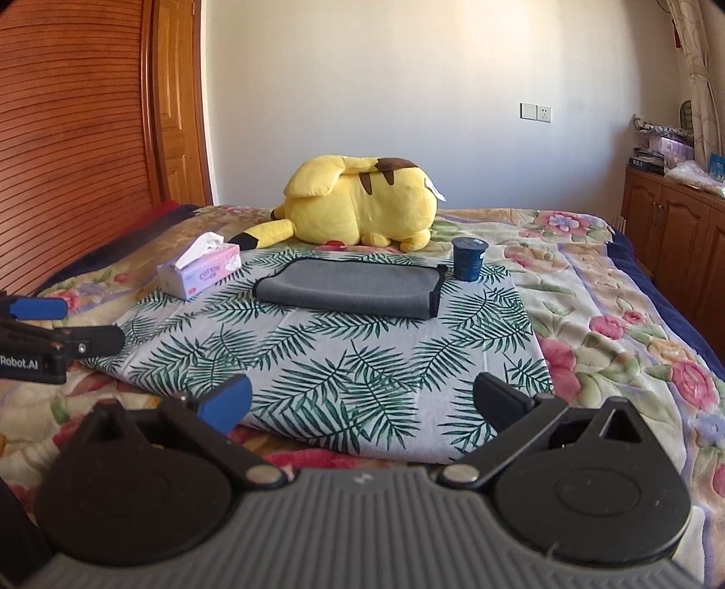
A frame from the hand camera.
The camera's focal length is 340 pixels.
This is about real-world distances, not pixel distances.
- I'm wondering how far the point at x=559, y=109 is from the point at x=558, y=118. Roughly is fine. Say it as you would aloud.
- Five centimetres
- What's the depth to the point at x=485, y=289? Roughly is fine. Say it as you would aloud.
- Fifty-five centimetres
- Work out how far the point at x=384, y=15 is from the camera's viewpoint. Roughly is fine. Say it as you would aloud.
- One hundred twenty-seven centimetres
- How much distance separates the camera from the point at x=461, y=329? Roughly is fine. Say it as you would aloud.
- Forty-five centimetres
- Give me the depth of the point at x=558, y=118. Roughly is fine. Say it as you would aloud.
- One hundred thirty-three centimetres
